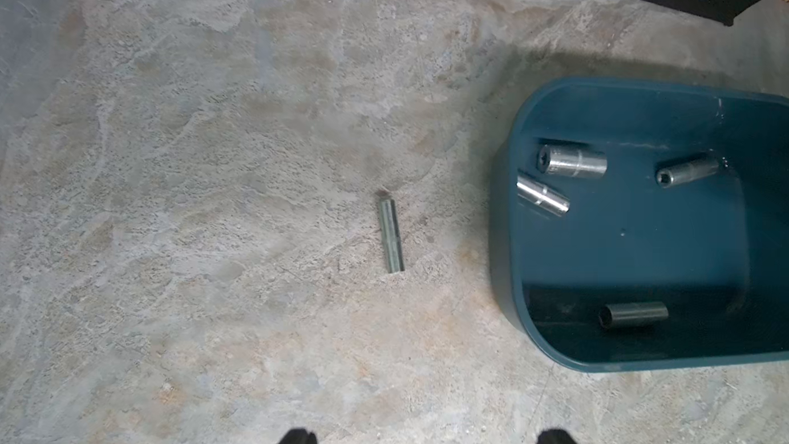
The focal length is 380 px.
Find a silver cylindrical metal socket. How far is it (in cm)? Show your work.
Pixel: (561, 160)
Endpoints: (537, 158), (607, 163)
Apparent span = √((607 - 537)² + (163 - 158)²) = 70 px
Real span ≈ 5.1 cm
Depth = focal length × real span / apparent span = 380 × 5.1 / 70 = 27.7 cm
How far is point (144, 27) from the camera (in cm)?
24.9
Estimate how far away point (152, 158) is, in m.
0.242
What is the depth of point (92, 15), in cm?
24.3
